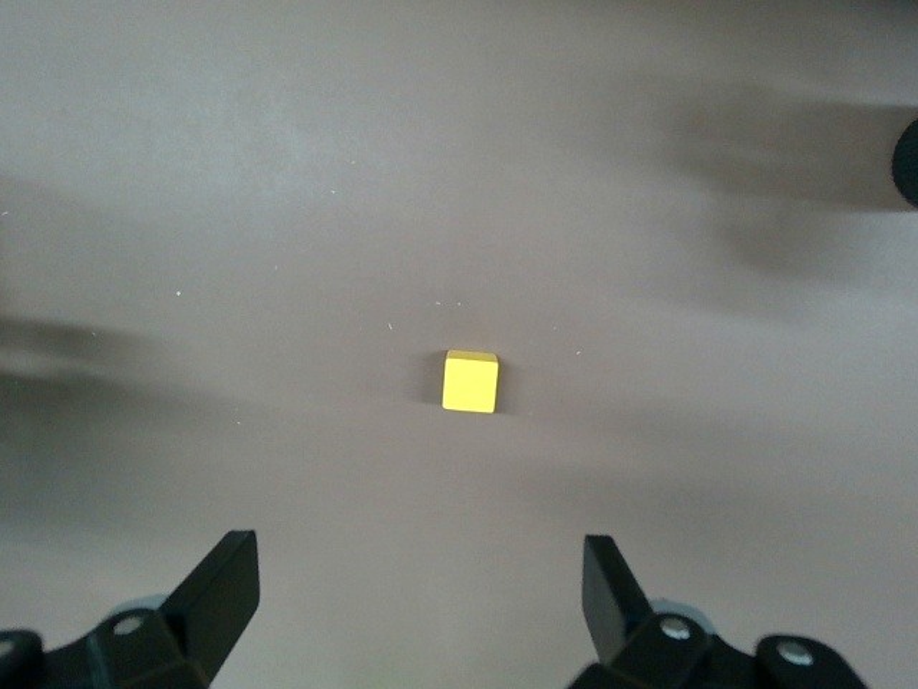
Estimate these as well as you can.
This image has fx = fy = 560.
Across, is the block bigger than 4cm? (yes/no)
Yes

